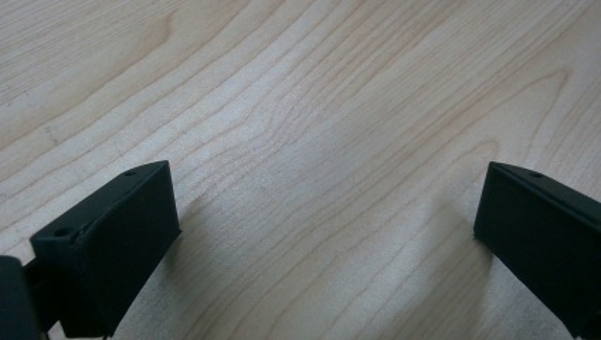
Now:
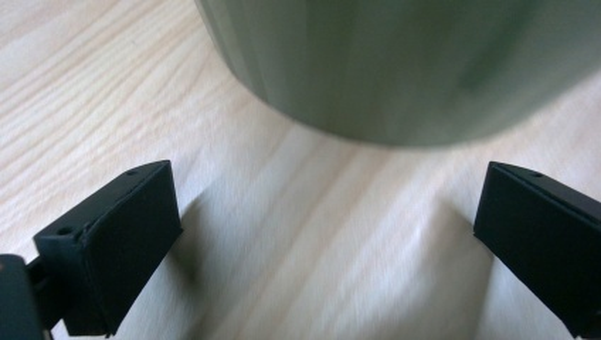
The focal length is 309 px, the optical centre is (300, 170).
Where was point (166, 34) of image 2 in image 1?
out of view
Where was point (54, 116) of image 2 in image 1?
out of view
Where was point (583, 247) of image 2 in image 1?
on the gripper
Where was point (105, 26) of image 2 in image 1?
out of view
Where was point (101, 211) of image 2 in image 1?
on the gripper
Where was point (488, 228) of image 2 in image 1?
on the gripper
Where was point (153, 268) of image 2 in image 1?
on the gripper
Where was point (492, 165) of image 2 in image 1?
on the gripper
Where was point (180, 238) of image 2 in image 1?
on the gripper
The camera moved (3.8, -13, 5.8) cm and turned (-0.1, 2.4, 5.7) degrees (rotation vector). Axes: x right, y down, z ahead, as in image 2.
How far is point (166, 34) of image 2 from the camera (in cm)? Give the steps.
Same point in image 1: out of view, so can't triangulate
Estimated depth ≈ 12.9 cm
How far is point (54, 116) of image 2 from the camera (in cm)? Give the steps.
Same point in image 1: out of view, so can't triangulate
Estimated depth ≈ 11.3 cm
